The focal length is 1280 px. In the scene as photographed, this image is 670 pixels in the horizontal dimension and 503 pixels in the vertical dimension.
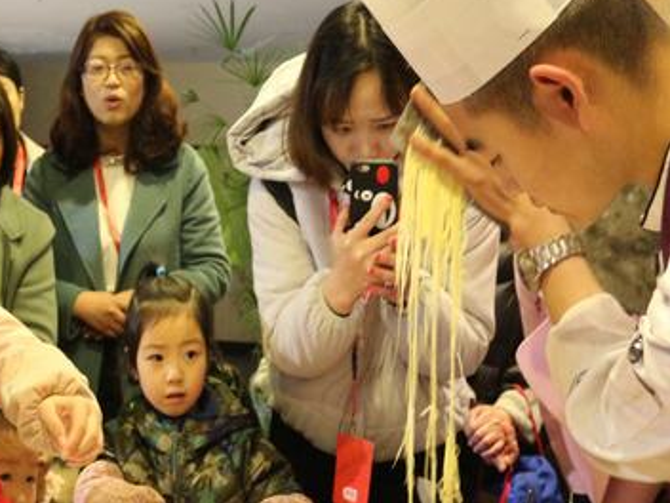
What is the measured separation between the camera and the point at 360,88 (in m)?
2.47

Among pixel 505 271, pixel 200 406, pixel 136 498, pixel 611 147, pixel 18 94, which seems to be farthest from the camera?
pixel 18 94

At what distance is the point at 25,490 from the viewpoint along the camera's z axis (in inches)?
98.7

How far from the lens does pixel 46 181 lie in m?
3.67

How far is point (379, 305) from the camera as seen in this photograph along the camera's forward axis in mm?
2547

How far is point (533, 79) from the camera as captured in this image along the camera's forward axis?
1.43m

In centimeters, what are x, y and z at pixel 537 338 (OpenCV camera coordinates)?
(28, 12, 180)

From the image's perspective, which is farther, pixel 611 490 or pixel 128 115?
pixel 128 115

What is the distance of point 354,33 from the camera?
2.47m

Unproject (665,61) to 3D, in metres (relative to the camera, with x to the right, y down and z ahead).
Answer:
(0.36, -0.21, 1.45)

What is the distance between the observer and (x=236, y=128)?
278 centimetres

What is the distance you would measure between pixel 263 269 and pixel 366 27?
1.85 feet

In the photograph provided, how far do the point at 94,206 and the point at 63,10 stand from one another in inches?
268

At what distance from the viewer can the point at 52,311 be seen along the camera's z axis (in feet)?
10.7

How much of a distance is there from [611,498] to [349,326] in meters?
0.71

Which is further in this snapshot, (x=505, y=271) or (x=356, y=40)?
(x=505, y=271)

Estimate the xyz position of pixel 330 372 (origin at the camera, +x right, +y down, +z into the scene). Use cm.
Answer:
(-1, 24, 258)

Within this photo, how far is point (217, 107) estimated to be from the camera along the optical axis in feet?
40.8

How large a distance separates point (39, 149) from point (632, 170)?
303 centimetres

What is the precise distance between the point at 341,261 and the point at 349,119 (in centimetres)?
30

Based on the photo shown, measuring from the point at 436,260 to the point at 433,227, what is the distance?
5 centimetres

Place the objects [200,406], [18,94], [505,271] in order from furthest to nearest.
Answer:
[18,94], [505,271], [200,406]

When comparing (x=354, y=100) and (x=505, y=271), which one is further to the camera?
(x=505, y=271)
